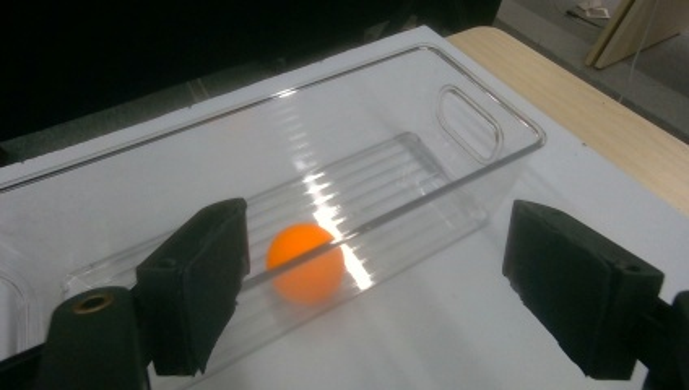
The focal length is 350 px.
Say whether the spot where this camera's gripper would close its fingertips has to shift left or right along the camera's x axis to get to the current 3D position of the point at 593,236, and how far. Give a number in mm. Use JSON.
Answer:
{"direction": "right", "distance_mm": 44}

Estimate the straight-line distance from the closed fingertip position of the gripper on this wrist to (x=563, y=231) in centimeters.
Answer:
5.3

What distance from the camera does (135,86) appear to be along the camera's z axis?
1.122m

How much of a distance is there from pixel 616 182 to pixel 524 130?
0.404 ft

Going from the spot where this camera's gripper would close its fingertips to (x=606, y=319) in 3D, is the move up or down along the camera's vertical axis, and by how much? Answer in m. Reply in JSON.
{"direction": "down", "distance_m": 0.017}

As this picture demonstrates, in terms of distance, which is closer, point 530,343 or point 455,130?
point 530,343

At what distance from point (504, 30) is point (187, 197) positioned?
179.4 cm

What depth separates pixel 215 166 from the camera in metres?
0.207

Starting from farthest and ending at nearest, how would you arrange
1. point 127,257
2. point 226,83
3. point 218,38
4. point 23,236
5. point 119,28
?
point 226,83
point 218,38
point 119,28
point 127,257
point 23,236

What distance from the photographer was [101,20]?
89.1cm

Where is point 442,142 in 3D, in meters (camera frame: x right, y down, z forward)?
(0.070, -0.037, 0.250)

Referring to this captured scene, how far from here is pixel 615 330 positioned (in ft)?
0.218

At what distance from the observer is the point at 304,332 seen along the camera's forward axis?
0.189 meters

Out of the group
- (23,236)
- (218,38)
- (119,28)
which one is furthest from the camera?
(218,38)

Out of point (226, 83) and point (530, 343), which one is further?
point (226, 83)

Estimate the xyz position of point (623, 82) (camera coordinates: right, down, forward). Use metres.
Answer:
(1.090, -0.440, 1.367)

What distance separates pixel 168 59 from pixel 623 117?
1.173 metres

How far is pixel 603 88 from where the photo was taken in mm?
1349

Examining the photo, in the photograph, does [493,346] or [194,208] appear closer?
[493,346]

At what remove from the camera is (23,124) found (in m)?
1.030

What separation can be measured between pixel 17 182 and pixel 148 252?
0.248 ft

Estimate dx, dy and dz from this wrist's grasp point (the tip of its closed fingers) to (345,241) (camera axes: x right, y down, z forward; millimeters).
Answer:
(-8, 12, 25)

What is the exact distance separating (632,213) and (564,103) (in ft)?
0.448

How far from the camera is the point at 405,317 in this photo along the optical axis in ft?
0.634

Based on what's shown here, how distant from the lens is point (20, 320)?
0.162m

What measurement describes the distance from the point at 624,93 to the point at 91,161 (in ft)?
5.588

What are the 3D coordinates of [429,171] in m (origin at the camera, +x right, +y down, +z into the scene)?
(0.061, -0.016, 0.250)
